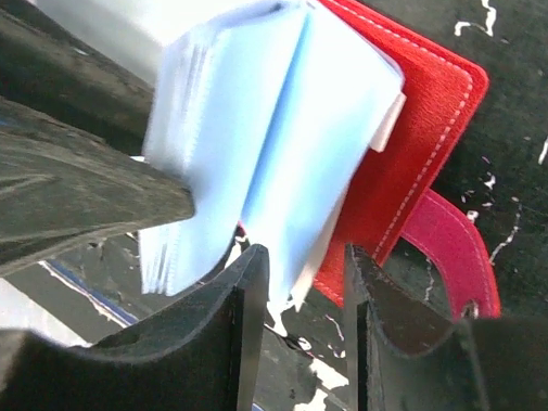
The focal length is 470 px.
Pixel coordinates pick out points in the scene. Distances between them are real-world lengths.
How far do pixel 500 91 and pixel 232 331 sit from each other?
0.319 ft

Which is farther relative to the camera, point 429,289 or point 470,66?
point 429,289

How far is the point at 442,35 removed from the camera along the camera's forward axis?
128mm

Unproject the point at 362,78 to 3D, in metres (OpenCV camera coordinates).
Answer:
(0.025, -0.036, 0.131)

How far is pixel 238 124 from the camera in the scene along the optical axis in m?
0.138

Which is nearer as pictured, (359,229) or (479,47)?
(479,47)

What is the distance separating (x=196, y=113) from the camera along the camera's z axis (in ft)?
0.414

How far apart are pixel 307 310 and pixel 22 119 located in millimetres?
138

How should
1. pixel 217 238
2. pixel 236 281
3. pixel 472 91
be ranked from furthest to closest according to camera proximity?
pixel 217 238
pixel 472 91
pixel 236 281

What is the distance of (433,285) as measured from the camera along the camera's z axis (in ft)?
0.540

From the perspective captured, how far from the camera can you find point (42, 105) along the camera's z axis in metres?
0.135

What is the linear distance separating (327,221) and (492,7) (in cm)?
7.8

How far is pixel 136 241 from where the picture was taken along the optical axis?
26.2cm

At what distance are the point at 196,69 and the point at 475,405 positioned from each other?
109 mm

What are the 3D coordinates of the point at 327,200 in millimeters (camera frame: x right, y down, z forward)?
(17, -2, 146)

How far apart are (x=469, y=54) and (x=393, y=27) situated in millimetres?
24

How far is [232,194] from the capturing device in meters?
0.152

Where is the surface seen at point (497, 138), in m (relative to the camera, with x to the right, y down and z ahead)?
(0.065, -0.020, 0.131)

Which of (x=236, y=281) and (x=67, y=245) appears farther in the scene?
(x=67, y=245)

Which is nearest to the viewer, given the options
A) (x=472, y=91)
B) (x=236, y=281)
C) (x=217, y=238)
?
(x=236, y=281)

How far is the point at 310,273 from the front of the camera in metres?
0.167

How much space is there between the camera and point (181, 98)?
0.412 ft

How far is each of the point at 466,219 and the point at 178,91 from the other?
0.312 ft
